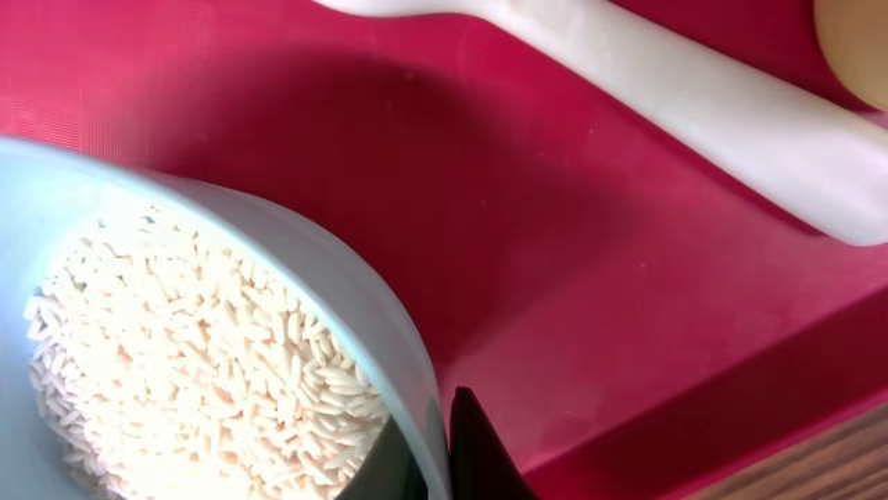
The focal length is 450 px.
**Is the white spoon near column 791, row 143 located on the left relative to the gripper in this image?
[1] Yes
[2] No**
[2] No

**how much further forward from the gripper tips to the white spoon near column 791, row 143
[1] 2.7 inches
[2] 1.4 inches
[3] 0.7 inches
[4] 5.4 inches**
[3] 0.7 inches

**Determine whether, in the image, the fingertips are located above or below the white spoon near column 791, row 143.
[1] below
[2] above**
[1] below

